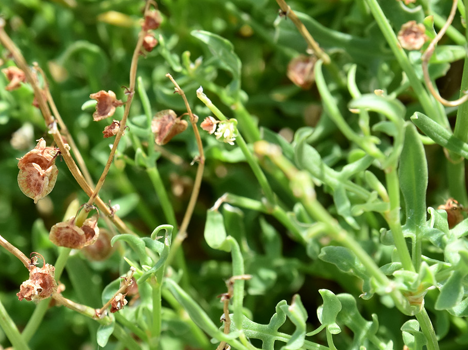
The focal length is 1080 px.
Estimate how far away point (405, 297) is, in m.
0.139
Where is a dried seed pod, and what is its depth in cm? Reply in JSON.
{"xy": [38, 171], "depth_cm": 14.0}
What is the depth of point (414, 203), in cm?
14.2
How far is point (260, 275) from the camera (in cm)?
17.1
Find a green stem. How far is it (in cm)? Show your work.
Location: (395, 220)
Opposite edges: (388, 170), (405, 269)
Size in pixels = sqrt((405 - 388)^2 + (269 - 170)^2) = 100 px
Physical size: about 1.2 cm
Distance from the camera = focal length * physical size / size in pixels = 1080 * 1.2 / 100 = 13.0 cm
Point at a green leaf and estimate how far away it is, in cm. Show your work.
Location: (413, 180)
Opposite edges: (411, 126), (415, 238)
Size in pixels = sqrt((415 - 411)^2 + (238 - 126)^2) = 112 px
Physical size: about 1.5 cm
Distance from the camera = focal length * physical size / size in pixels = 1080 * 1.5 / 112 = 14.5 cm
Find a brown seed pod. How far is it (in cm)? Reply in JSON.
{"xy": [74, 233], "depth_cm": 14.3}
